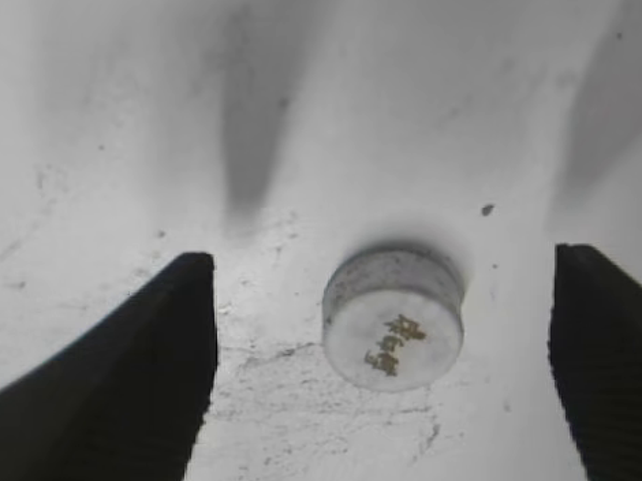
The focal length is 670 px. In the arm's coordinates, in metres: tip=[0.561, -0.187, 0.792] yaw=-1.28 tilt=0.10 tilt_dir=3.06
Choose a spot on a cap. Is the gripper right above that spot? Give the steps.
Cap: pixel (392, 317)
Spot straight below the gripper: (389, 263)
Gap right in the picture ~ 0.000 m
Gap up in the picture ~ -0.009 m
Picture right, in the arm's axes = (cos(yaw), sin(yaw)) = (cos(-1.28), sin(-1.28)) = (0.287, -0.958)
Picture up, in the arm's axes = (-sin(yaw), cos(yaw)) = (0.958, 0.287)
Move = gap right * picture right + gap up * picture up = 0.000 * (0.287, -0.958) + (-0.009) * (0.958, 0.287) = (-0.009, -0.003) m
New position = tip + move = (0.561, -0.187) + (-0.009, -0.003) = (0.552, -0.190) m
Length of the move = sqrt((-0.009)**2 + (-0.003)**2) = 0.009 m
Lined up (within 0.02 m)? 0.009 < 0.02, so yes
